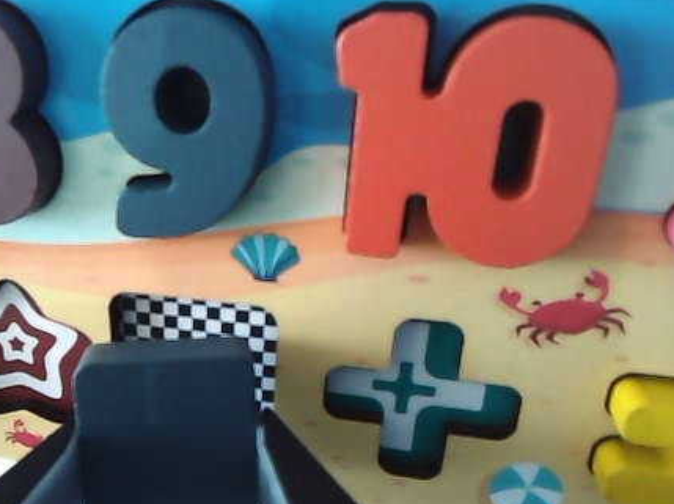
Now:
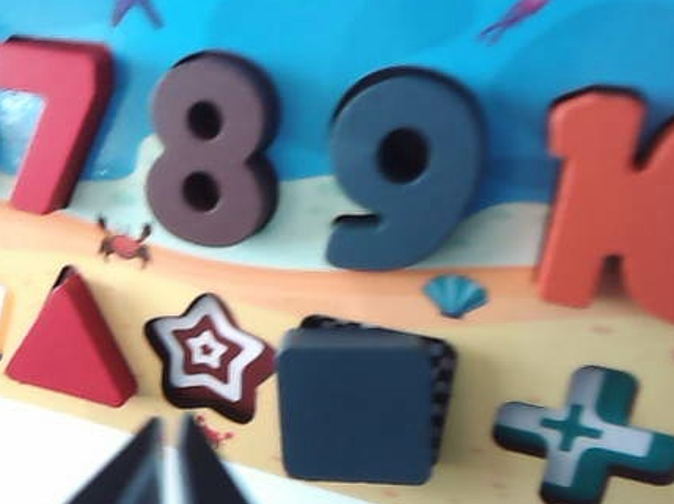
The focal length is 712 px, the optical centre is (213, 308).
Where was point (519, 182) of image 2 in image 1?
[315, 122]
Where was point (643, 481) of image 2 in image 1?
[481, 436]
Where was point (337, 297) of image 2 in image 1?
[143, 271]
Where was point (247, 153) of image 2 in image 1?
[11, 110]
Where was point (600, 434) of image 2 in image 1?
[434, 391]
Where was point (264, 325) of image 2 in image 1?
[73, 310]
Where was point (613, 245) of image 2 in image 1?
[414, 185]
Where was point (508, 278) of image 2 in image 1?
[317, 232]
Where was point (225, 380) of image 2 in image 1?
[42, 376]
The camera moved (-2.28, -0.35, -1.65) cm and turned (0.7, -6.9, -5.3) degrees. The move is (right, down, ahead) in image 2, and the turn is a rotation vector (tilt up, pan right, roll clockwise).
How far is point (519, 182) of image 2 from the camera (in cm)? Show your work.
Match in image 1: (315, 122)
Lens distortion: small
Without the rotation = (315, 122) rotated by (-0.7, 6.9, 5.3) degrees = (421, 141)
Parallax in x = 421 - 519 = -98 px
Pixels from centre = 421 - 213 = 208 px
Depth = (focal length * move right - pixels from centre * move ahead) / parallax = (712 * (-2.28) - 208 * (-1.65)) / (-98) = (-1623.36 - (-343.2)) / (-98) = -1280.16 / (-98) = 13.1 cm
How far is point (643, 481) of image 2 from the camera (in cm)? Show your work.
Match in image 1: (481, 436)
Lens distortion: small
Without the rotation = (481, 436) rotated by (-0.7, 6.9, 5.3) degrees = (570, 482)
Parallax in x = 570 - 643 = -73 px
Pixels from centre = 570 - 213 = 357 px
Depth = (focal length * move right - pixels from centre * move ahead) / parallax = (712 * (-2.28) - 357 * (-1.65)) / (-73) = (-1623.36 - (-589.05)) / (-73) = -1034.31 / (-73) = 14.2 cm
